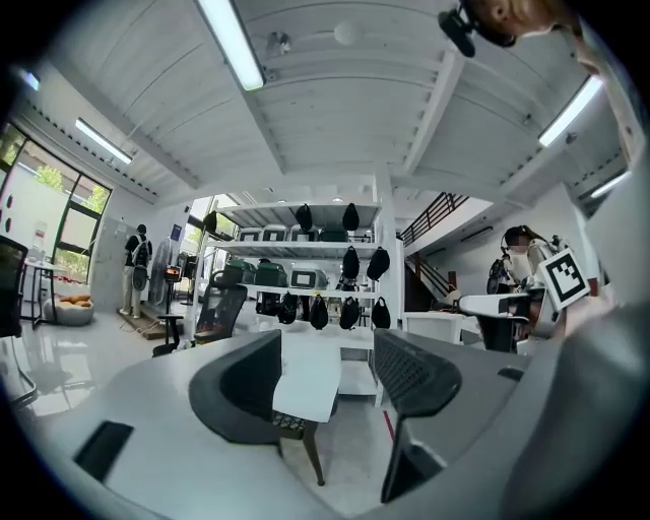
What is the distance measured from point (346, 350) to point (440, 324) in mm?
1238

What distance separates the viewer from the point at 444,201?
379.3 centimetres

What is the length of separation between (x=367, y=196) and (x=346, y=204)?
10.602ft

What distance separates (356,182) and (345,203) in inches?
40.57

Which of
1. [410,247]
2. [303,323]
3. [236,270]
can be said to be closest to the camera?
[236,270]

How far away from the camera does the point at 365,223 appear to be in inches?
72.84

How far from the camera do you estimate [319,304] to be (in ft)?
3.894

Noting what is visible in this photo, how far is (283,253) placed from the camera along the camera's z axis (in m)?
1.814

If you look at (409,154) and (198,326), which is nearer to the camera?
(198,326)

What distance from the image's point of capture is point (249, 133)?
1.596 m

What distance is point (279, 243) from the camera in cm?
138.1

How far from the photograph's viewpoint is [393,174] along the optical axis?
199.1 cm

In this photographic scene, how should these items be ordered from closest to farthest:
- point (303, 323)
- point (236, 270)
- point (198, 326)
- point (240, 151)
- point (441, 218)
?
point (198, 326) < point (236, 270) < point (303, 323) < point (240, 151) < point (441, 218)

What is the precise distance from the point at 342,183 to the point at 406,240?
15.642ft

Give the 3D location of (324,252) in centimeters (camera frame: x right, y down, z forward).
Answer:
(-5.0, -7.2, 165.6)

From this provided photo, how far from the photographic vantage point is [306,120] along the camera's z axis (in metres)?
1.458

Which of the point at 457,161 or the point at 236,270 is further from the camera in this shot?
the point at 457,161

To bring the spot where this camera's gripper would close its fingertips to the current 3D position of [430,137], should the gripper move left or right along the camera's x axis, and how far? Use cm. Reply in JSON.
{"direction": "right", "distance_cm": 116.4}

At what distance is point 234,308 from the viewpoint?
1.130m

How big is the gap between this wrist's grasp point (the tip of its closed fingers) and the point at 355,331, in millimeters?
1565

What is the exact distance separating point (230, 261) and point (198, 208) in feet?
15.709

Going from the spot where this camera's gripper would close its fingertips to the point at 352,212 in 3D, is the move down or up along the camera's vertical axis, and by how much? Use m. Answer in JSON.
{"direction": "up", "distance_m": 0.458}

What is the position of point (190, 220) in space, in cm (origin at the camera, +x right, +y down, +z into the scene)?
(-467.8, -128.7, 405.3)

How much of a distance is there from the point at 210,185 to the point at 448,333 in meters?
4.103

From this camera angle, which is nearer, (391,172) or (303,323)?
(303,323)

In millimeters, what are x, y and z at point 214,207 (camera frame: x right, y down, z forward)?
(-1427, -642, 1602)

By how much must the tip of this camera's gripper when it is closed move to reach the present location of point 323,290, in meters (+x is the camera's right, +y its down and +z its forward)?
(-0.054, 0.212, 1.134)
